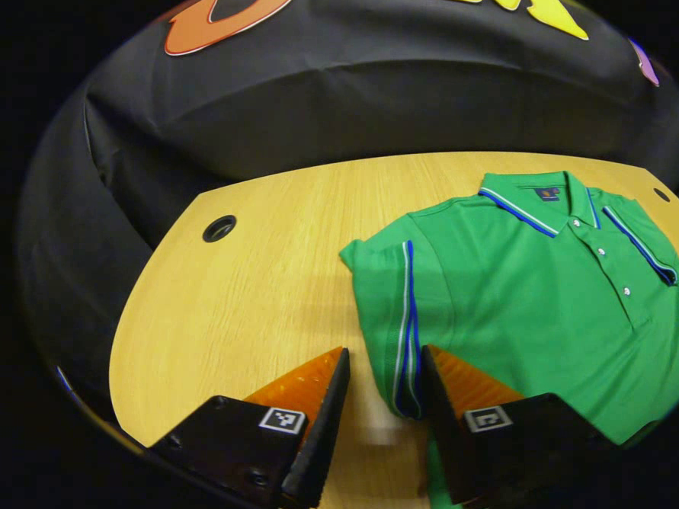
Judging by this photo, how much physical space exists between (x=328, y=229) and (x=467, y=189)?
0.08 meters

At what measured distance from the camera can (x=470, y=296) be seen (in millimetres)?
75

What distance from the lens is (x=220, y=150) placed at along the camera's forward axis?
16.6cm

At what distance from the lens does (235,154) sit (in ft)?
0.56

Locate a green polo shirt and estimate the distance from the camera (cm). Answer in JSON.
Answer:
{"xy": [550, 309], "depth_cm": 5.8}

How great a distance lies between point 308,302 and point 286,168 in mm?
139

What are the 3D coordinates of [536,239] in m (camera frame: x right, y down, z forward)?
(0.085, -0.008, 0.081)

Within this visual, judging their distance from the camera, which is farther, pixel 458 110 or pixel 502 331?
pixel 458 110

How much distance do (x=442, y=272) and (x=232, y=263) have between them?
98mm

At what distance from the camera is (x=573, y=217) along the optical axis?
0.265ft

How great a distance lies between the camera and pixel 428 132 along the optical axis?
14.8 centimetres

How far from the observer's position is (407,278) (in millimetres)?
87

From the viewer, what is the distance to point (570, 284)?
6.1 cm

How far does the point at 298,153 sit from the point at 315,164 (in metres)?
0.02

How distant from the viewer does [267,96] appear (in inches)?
5.15

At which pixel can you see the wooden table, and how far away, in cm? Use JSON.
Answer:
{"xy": [246, 280], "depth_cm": 10.6}

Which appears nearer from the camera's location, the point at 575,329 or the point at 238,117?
the point at 575,329

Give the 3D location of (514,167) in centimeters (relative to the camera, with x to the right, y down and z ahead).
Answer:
(11.8, -7.1, 12.7)

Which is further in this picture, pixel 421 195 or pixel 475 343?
pixel 421 195
